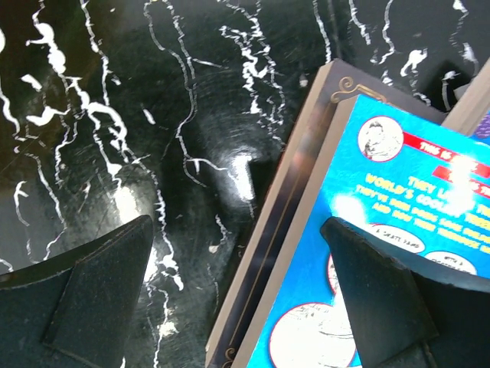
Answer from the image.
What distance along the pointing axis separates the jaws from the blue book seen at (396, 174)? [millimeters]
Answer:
19
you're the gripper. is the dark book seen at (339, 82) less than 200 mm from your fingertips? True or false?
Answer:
true
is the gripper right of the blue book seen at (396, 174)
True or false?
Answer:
false
